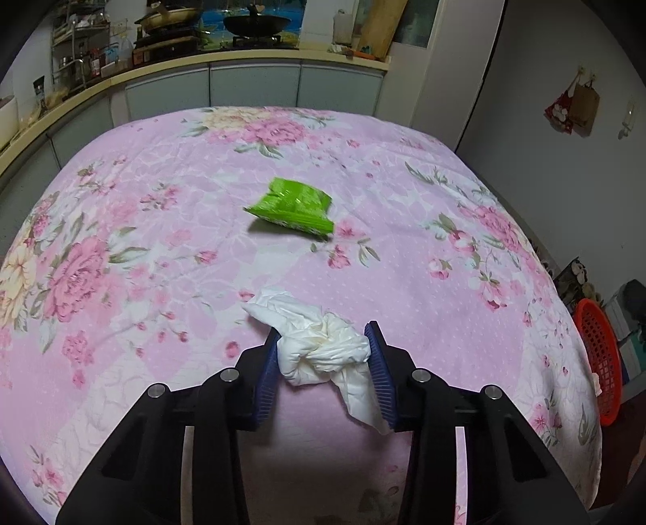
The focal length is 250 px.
### How far off is the surface at <533, 214> from whoever took this picture?
(A) 114.0 inches (B) 56.7 inches
B

### How far off is the surface at <229, 236> from whoever took this picture?
(A) 6.5 inches (B) 3.4 inches (C) 12.5 inches
A

### How far off is the surface at <320, 389> from whoever took this picture?
(A) 0.5 inches (B) 4.5 inches (C) 1.0 inches (D) 2.2 inches
B

### How far off is the surface at <282, 132> from whoever took this picture?
(A) 5.2 inches (B) 10.9 inches (C) 2.5 inches (D) 1.2 inches
B

### How far off is the surface at <496, 98> from whoever took this picture?
(A) 54.4 inches (B) 26.4 inches (C) 12.8 inches
A

### How far off is the surface at <367, 394> from whoever took this picture?
(A) 4.2 inches (B) 8.4 inches (C) 5.9 inches
A

### Can you measure the surface at <533, 214> to the surface at <496, 98>?
(A) 73.5 inches (B) 41.9 inches
B

